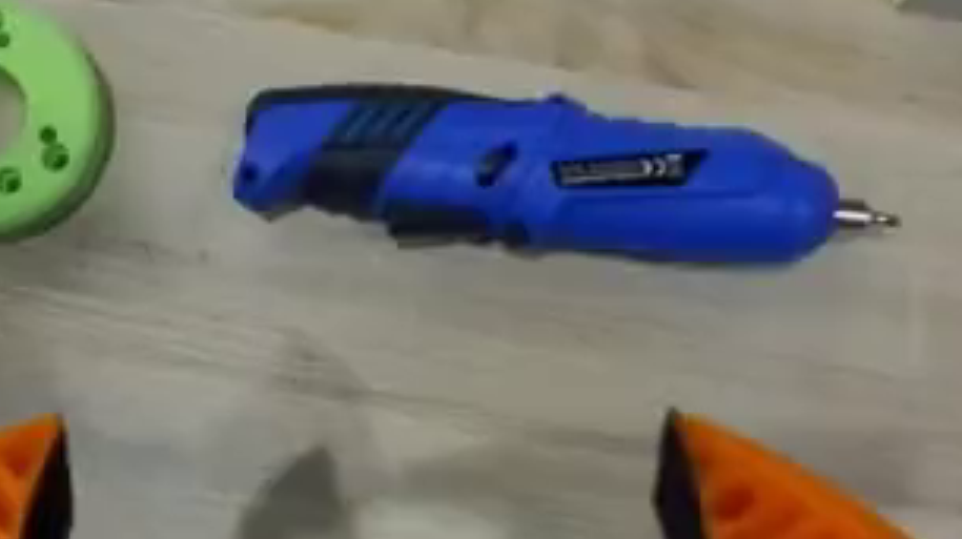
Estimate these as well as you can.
Would the blue cylindrical electric screwdriver make it through a 4 in-wide passage? (Y/N)
Y

how long is the blue cylindrical electric screwdriver actually, not in the image
Tell me briefly.
Roughly 8 in.

